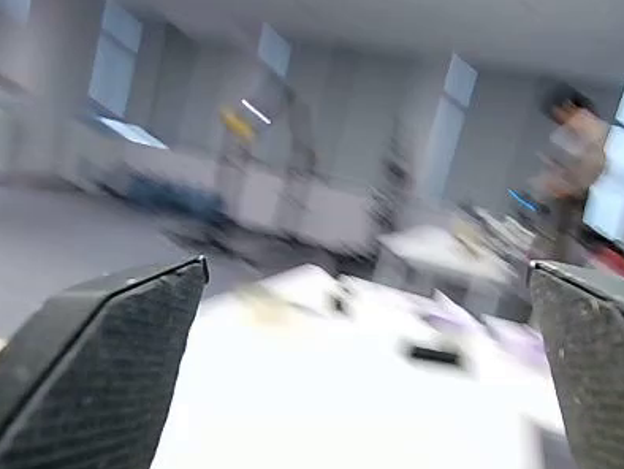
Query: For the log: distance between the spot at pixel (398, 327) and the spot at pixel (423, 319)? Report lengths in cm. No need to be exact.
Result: Approximately 12 centimeters.
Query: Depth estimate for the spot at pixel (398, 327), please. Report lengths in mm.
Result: Approximately 1159 millimeters.
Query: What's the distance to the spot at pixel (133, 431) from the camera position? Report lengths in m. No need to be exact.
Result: Approximately 0.08 meters.
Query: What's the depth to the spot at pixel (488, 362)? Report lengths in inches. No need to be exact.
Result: Approximately 40 inches.
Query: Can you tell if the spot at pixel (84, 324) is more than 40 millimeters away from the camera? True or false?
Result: True.
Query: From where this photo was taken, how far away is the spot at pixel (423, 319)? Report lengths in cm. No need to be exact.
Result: Approximately 124 centimeters.
